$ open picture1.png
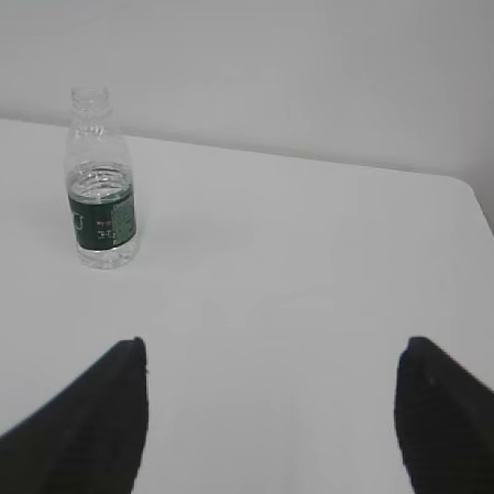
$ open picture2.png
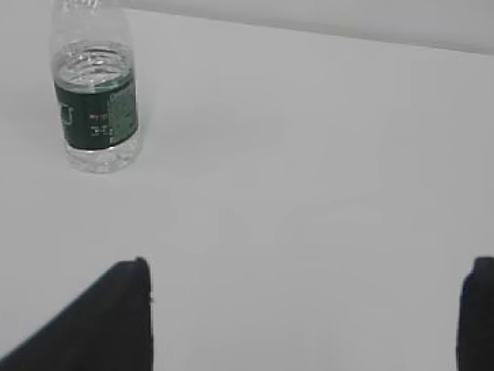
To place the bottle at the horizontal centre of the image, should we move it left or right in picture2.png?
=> Right.
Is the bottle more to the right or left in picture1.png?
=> Left.
